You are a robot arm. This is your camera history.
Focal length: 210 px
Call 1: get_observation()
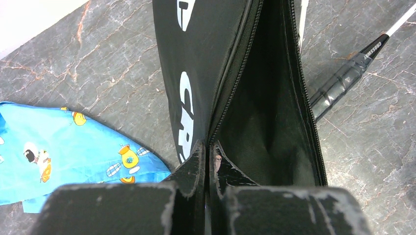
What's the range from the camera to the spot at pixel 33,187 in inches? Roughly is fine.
13 in
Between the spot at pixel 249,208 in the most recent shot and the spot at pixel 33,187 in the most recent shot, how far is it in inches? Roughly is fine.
17 in
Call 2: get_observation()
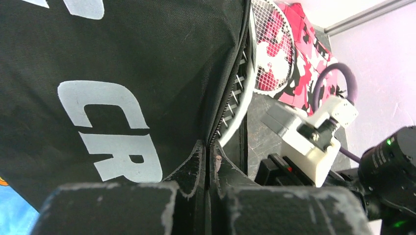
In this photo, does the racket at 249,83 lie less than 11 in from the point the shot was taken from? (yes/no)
Yes
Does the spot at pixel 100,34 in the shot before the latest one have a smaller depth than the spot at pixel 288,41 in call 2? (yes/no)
Yes
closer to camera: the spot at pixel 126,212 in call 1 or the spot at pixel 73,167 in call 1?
The spot at pixel 126,212 in call 1
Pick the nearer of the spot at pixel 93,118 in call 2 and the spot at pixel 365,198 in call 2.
The spot at pixel 93,118 in call 2
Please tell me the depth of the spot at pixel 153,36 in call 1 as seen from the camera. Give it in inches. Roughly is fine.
13 in
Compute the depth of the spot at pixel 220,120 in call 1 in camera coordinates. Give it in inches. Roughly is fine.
5 in
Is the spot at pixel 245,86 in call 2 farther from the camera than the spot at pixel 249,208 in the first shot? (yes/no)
Yes
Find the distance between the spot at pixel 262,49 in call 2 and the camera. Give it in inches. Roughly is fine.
18 in
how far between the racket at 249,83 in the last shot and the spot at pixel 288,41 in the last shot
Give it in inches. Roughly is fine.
17 in
